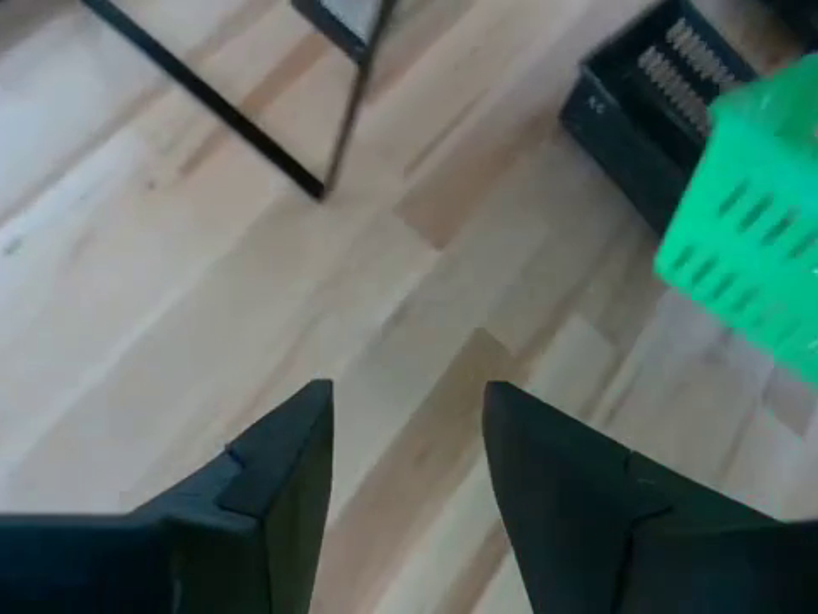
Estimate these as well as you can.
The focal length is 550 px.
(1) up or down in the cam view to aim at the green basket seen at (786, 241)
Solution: up
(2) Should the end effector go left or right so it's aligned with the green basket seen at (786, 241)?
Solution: right
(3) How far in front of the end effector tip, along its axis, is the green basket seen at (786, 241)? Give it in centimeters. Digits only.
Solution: 6.3
